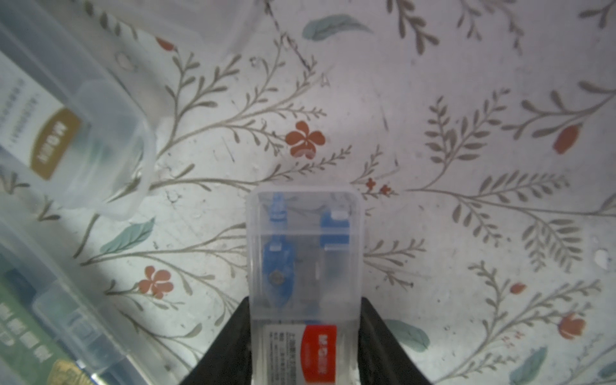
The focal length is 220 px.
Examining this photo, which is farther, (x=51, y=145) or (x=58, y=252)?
(x=58, y=252)

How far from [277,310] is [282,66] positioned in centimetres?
8.2

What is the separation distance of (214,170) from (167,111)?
1.09 inches

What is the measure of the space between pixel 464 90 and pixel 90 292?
17.2 cm

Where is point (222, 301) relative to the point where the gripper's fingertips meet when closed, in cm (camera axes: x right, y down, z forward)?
(-3.8, -0.3, 0.2)

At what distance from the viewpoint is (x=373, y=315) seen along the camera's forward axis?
2.93 inches

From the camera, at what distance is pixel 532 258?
0.304 ft

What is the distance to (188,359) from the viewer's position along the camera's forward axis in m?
0.103

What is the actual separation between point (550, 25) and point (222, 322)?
172 millimetres

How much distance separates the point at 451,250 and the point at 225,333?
93mm

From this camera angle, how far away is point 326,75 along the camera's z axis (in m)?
0.082

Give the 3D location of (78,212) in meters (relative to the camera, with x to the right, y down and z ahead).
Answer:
(-0.097, 0.010, 0.092)

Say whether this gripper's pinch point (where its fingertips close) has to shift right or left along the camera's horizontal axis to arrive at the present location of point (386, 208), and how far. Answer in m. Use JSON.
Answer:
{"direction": "right", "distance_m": 0.033}

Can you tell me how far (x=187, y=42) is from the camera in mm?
80

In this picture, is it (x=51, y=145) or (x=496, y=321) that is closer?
(x=51, y=145)

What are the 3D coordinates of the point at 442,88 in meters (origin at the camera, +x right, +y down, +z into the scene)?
(0.052, -0.036, 0.082)

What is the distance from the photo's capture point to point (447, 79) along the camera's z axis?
0.082 meters

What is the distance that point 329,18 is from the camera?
79 mm

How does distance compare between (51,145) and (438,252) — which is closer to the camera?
(51,145)

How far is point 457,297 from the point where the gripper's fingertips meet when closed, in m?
0.068

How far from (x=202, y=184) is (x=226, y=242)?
0.025m

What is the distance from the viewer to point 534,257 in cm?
9.3

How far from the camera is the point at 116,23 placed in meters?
0.079

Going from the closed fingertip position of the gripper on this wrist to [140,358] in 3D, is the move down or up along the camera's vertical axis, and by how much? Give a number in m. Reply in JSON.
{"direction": "down", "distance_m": 0.019}

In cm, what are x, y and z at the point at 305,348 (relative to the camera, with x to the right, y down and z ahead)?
(0.0, 5.0, 7.2)
